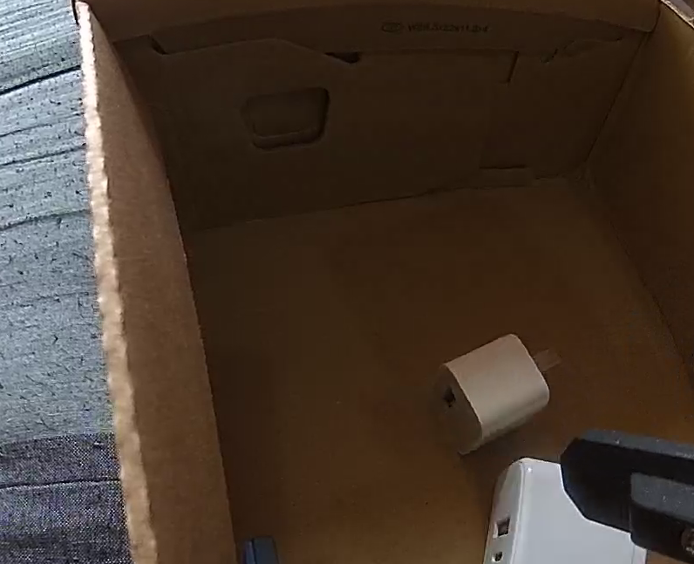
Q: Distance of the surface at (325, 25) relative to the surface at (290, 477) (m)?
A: 0.14 m
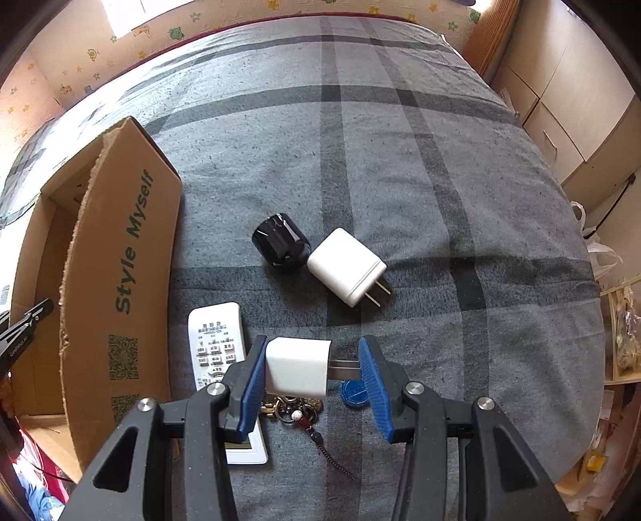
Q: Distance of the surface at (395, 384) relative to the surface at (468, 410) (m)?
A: 0.03 m
